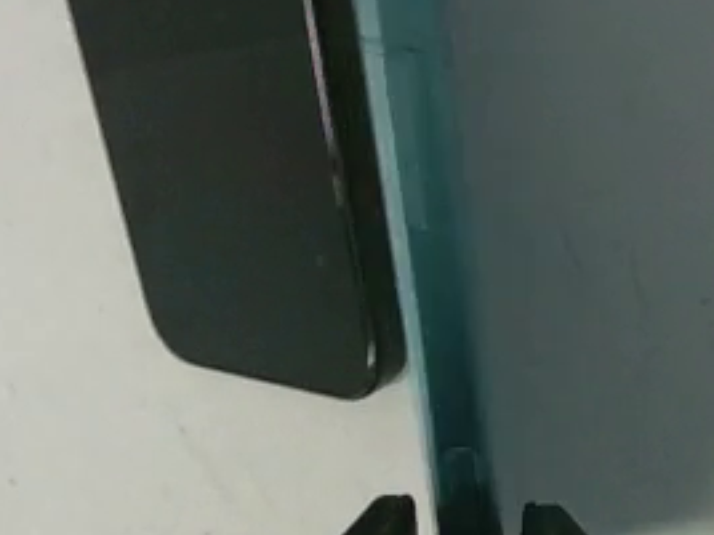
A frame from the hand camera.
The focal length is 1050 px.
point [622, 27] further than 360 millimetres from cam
no

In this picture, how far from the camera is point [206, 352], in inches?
That's 8.9 inches.

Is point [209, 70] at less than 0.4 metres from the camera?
yes

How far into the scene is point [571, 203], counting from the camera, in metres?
Estimated at 0.158 metres.

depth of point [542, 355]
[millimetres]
Its depth is about 170 millimetres.

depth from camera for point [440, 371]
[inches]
4.7 inches.

